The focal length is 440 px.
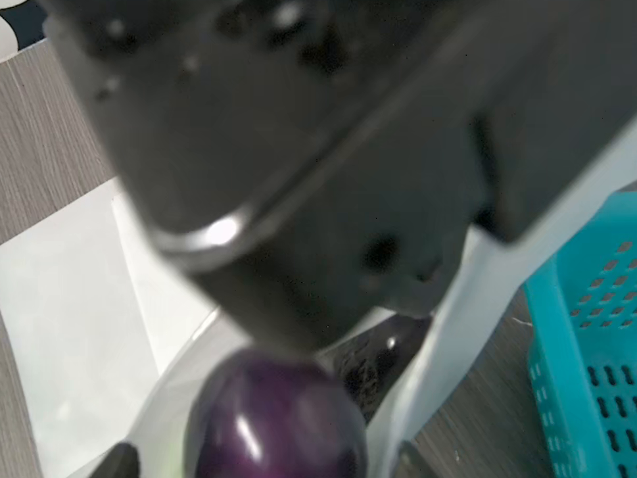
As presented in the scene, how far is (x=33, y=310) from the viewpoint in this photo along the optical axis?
29.3cm

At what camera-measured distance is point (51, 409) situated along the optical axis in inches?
10.57

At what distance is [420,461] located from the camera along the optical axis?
8.7 cm

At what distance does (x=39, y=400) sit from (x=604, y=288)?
0.327 metres

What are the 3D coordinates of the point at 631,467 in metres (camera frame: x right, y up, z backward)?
(0.158, -0.108, -0.252)

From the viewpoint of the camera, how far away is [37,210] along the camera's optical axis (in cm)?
32.3

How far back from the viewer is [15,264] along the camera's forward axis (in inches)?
12.06

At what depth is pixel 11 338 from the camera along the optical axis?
0.286 m

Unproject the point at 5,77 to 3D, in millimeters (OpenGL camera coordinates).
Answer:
(-297, 142, -381)

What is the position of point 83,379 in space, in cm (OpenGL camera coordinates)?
(-15.2, -8.4, -27.5)

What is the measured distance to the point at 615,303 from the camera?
0.801 feet

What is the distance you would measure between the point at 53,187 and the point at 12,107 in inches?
4.08

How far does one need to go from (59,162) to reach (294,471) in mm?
337

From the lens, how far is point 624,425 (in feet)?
0.850

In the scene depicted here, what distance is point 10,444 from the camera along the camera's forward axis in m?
0.261
